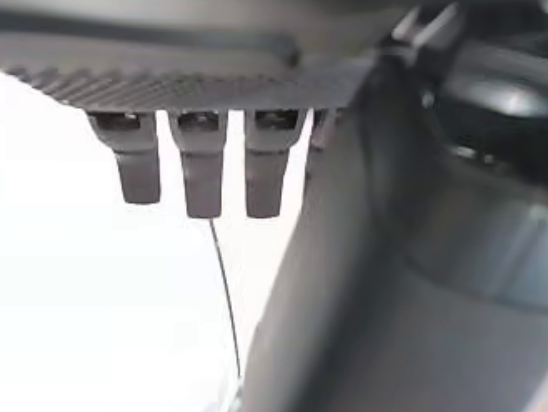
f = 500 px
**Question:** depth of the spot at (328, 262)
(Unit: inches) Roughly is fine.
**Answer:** The spot at (328, 262) sits about 3 inches away.

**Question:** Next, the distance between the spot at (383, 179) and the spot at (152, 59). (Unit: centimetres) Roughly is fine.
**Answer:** It comes to 3 centimetres.

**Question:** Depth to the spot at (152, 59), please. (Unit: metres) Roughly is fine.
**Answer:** Its depth is about 0.07 metres.

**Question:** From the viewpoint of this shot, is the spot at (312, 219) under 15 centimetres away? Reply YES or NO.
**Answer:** YES

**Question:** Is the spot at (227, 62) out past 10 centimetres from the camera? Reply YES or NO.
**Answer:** NO

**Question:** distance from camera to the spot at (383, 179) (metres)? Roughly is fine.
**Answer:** Somewhere near 0.07 metres.

